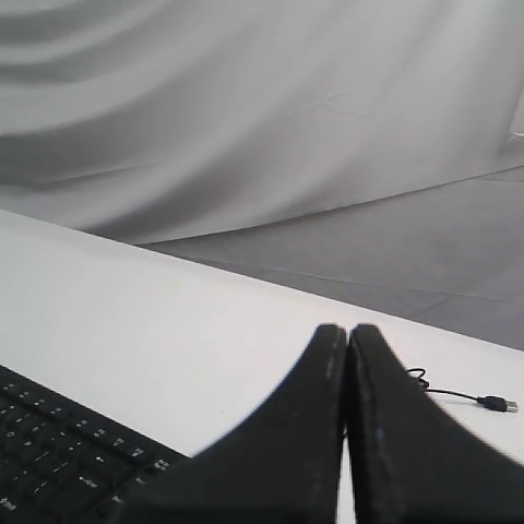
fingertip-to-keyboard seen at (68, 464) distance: 34.4cm
